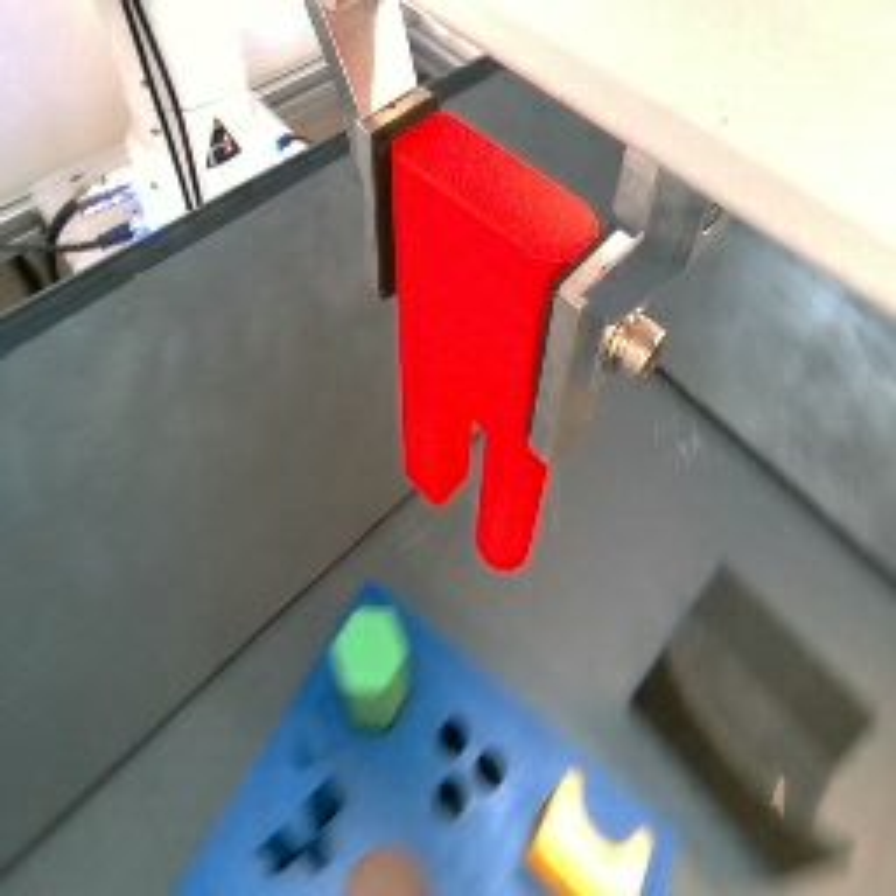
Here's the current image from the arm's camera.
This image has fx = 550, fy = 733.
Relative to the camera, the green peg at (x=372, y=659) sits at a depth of 31cm.
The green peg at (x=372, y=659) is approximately 4cm in width.
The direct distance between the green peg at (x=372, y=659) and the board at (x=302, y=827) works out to 9cm.
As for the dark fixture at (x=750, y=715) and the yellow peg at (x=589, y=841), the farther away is the dark fixture.
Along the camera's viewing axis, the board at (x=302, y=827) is 32cm out.
